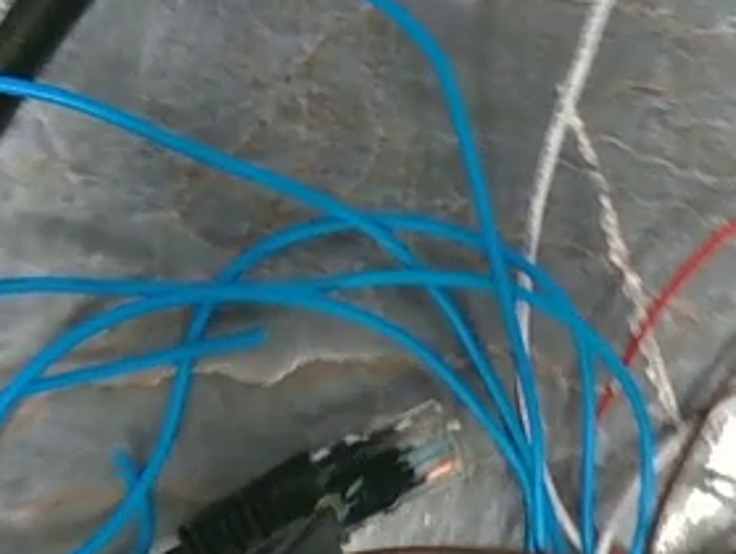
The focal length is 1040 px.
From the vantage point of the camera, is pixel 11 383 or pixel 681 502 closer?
pixel 11 383

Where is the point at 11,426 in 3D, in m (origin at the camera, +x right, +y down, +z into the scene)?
(-0.048, 0.021, 0.153)

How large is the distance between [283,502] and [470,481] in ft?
0.10

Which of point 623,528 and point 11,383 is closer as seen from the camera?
point 11,383

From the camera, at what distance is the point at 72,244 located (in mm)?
147

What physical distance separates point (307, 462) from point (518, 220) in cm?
4.8

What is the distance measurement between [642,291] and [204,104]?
0.225ft

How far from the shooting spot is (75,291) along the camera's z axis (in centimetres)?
14.7

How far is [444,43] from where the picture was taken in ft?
0.47

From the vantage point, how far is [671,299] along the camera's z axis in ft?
0.52

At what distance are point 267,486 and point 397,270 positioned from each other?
0.04m

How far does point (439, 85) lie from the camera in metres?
0.15

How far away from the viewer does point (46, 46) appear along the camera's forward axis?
13.9cm

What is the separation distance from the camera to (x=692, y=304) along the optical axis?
0.16 metres

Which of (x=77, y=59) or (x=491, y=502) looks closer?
(x=77, y=59)

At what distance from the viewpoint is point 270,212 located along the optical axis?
0.487 ft

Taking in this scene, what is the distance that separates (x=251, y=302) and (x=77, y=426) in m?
0.03

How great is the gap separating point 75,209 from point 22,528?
1.88 inches

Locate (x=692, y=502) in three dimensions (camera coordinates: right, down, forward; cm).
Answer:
(5.5, 3.9, 16.9)

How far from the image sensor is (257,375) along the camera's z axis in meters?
0.15

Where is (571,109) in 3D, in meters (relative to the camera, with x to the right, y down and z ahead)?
(0.029, -0.024, 0.149)
